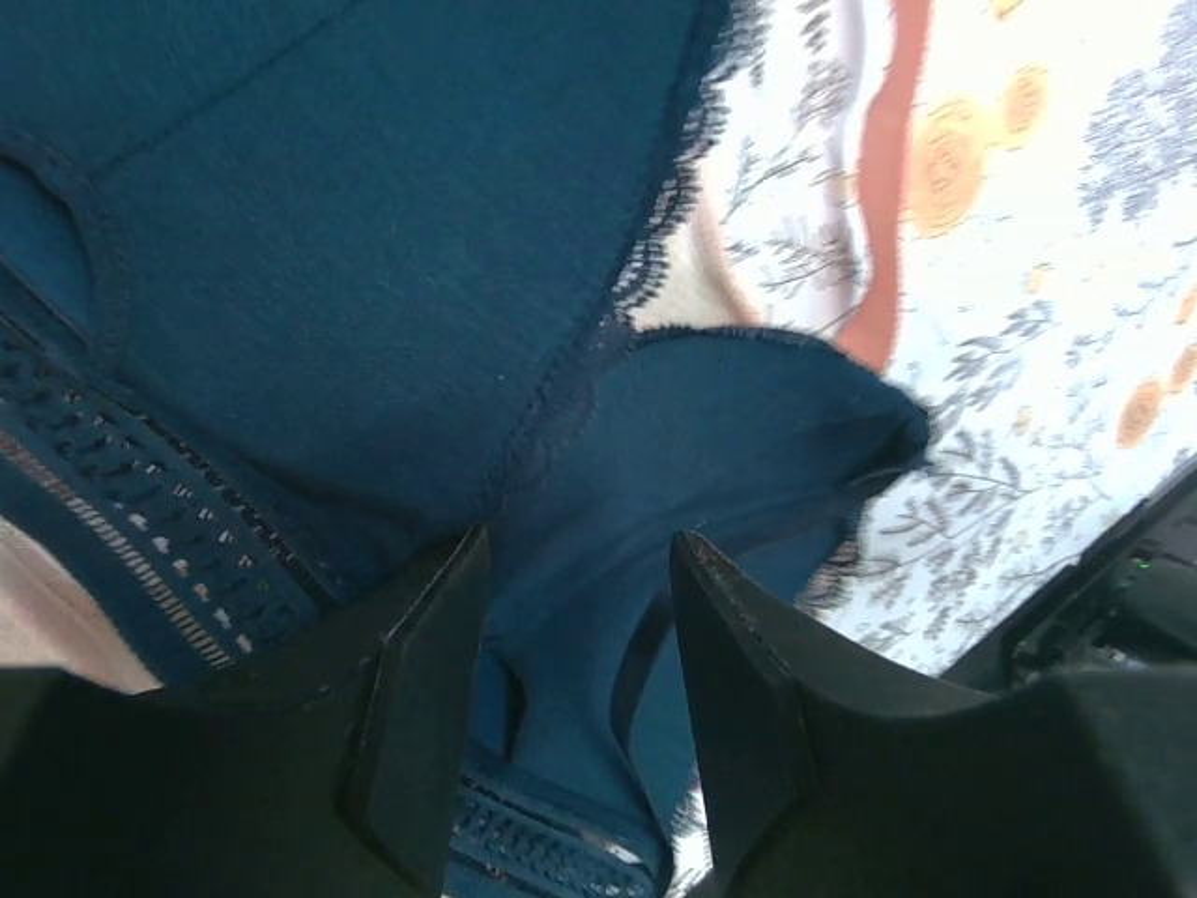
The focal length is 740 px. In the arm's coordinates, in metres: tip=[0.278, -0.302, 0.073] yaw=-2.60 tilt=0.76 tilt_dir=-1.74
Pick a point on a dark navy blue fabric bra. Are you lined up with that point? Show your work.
Dark navy blue fabric bra: pixel (330, 247)
Spot straight below the gripper: (551, 526)
Gap right in the image ≈ -0.042 m
Gap up in the image ≈ 0.059 m
Image right, in the arm's axes = (cos(yaw), sin(yaw)) = (cos(-2.60), sin(-2.60)) = (-0.857, -0.516)
Image up, in the arm's axes = (-sin(yaw), cos(yaw)) = (0.516, -0.857)
Move = gap right × image right + gap up × image up = -0.042 × (-0.857, -0.516) + 0.059 × (0.516, -0.857) = (0.066, -0.029) m
Target = tip + move = (0.278, -0.302) + (0.066, -0.029) = (0.344, -0.331) m
Length of the move = √(0.066² + (-0.029)²) = 0.072 m
Lined up (within 0.02 m)? 0.072 ≥ 0.02, so no
